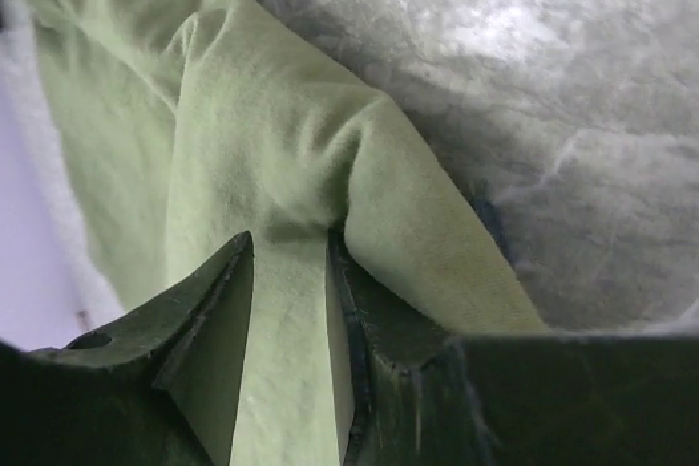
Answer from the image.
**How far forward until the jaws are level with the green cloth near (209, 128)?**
about 3.2 cm

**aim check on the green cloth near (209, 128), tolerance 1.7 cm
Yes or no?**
no

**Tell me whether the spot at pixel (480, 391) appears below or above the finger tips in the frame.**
below

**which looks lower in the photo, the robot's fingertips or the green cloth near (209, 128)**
the robot's fingertips

